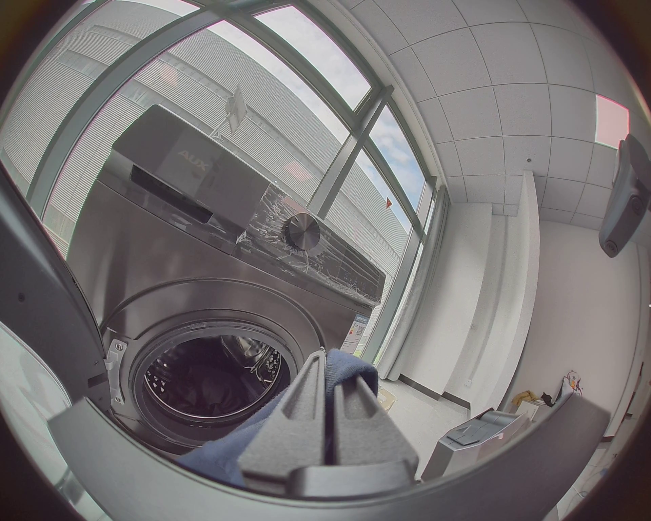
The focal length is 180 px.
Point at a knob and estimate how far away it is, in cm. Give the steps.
Pixel: (303, 232)
Endpoints: (288, 218), (316, 246)
Size in pixels = sqrt((316 - 288)**2 + (246 - 218)**2) = 40 px
True size ~ 6.3 cm
Distance = focal length * true size / size in pixels = 180 * 6.3 / 40 = 28.4 cm
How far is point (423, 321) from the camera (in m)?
2.139
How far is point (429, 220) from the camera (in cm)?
228.7
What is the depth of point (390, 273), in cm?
202.2
